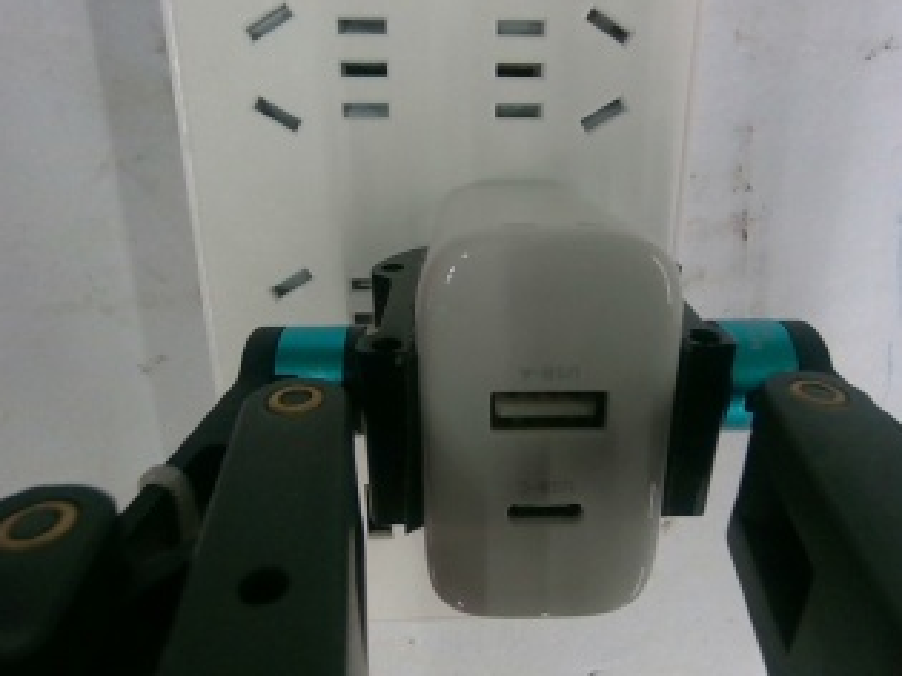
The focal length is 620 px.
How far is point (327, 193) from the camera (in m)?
0.106
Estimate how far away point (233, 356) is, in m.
0.114
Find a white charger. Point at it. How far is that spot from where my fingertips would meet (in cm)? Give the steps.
Where the fingertips would meet: at (518, 367), depth ≈ 11.2 cm
White charger: at (548, 307), depth ≈ 7.6 cm
Forward = object depth − fingertip depth = 7.6 − 11.2 = -3.6 cm
Right of the fingertips ≈ 0.1 cm
Down from the fingertips ≈ -0.9 cm
Total distance = √(forward² + right² + down²) = √((-3.6)² + 0.1² + (-0.9)²) = 3.7 cm
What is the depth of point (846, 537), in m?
0.056
